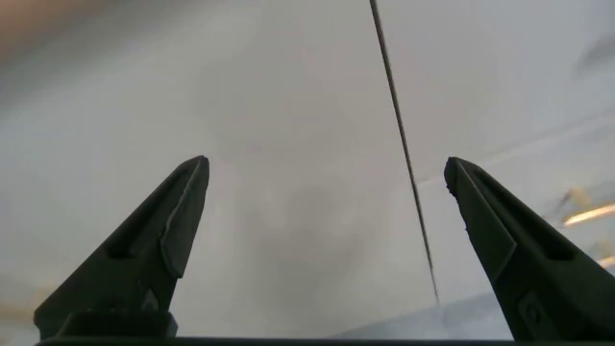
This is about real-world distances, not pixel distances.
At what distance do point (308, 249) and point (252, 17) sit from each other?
22.1 centimetres

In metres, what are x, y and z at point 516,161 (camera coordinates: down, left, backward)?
(-0.007, -0.175, -0.262)

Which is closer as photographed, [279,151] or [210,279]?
[279,151]

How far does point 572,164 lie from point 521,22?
0.600 ft

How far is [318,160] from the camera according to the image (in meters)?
0.217

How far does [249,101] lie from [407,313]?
48.9 centimetres

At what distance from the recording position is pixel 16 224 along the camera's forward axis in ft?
0.691

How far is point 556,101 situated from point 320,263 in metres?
0.244

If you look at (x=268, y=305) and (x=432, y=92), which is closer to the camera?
(x=432, y=92)

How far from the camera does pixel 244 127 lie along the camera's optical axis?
185mm

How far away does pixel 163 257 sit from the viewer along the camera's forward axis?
9.6 centimetres

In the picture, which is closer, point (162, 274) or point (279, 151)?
point (162, 274)

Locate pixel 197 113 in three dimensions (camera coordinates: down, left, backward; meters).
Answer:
(-0.031, 0.059, -0.171)

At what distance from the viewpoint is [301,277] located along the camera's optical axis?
0.349m

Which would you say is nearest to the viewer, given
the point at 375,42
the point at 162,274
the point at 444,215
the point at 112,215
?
the point at 162,274

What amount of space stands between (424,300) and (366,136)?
382mm

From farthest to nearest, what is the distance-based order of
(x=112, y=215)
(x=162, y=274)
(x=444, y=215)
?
(x=444, y=215), (x=112, y=215), (x=162, y=274)

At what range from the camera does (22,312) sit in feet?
0.988

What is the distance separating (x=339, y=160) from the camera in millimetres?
221

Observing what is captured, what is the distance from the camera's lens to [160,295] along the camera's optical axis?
0.299 ft

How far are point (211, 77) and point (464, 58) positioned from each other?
0.139m

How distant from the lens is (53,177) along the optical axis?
18.6cm

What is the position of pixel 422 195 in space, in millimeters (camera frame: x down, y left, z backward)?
(21, -100, -273)
